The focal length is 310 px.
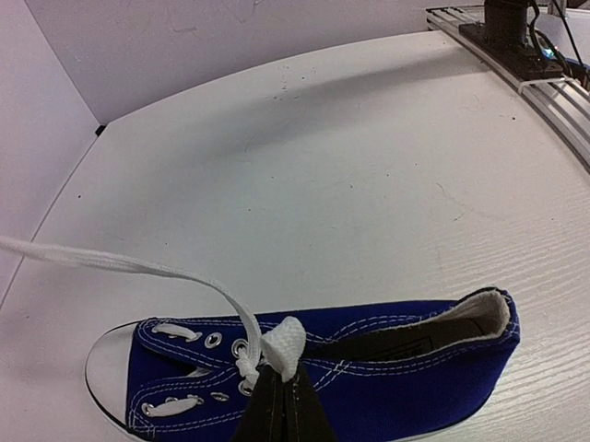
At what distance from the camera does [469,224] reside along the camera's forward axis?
19.9 centimetres

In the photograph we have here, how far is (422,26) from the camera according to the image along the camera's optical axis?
46.8 cm

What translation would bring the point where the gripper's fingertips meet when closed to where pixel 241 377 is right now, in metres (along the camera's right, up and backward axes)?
(-0.020, -0.019, -0.031)

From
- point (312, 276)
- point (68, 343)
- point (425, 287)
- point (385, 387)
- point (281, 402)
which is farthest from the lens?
point (68, 343)

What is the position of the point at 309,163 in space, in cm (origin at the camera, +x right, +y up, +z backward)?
(2.1, 4.9, -29.5)

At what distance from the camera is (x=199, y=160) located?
14.18 inches

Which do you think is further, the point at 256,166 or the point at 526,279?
the point at 256,166

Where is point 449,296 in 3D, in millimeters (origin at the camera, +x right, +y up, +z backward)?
(101, -50, -173)

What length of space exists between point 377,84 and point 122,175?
371 mm

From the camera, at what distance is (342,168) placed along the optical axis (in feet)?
0.910

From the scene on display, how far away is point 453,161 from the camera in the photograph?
242 millimetres

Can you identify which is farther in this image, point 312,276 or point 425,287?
point 312,276

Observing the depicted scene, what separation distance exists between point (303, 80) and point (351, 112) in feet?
0.427

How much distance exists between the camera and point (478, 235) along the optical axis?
0.191 m

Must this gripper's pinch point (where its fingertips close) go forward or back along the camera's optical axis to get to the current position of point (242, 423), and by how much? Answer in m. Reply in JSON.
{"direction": "back", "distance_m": 0.033}

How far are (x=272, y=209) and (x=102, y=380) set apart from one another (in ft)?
0.617

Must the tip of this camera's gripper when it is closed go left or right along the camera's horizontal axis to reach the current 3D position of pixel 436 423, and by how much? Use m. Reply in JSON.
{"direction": "right", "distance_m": 0.064}

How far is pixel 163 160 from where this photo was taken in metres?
0.392

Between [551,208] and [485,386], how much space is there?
0.164 meters

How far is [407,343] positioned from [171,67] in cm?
62.0

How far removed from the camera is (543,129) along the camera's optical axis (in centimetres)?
23.1

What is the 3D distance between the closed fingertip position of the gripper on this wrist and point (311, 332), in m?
0.035

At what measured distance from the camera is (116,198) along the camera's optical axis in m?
0.371

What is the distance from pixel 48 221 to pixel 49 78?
32.5 centimetres

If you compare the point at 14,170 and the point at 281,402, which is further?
the point at 14,170

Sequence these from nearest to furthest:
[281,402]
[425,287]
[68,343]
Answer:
[281,402] < [425,287] < [68,343]

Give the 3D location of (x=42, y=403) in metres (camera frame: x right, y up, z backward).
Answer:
(-0.227, -0.175, -0.193)
